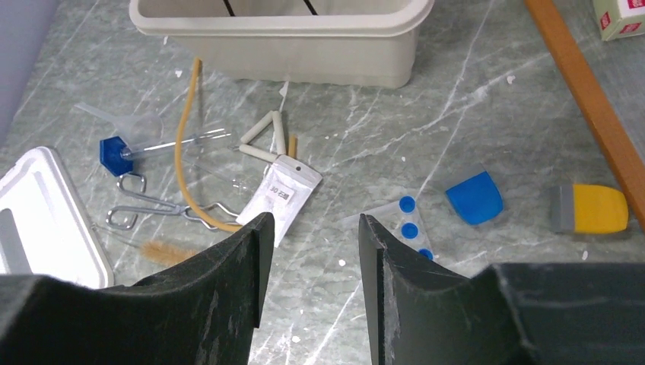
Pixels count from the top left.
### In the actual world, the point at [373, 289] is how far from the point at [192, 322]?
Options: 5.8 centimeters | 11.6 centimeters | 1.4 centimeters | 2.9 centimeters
5.8 centimeters

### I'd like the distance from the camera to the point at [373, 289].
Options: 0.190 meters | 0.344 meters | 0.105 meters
0.105 meters

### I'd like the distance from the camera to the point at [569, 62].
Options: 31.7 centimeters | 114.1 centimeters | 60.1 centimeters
31.7 centimeters

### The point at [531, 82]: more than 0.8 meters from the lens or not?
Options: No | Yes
No

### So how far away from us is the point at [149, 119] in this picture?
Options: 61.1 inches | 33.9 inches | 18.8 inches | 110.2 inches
18.8 inches

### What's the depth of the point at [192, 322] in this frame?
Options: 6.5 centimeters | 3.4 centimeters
6.5 centimeters

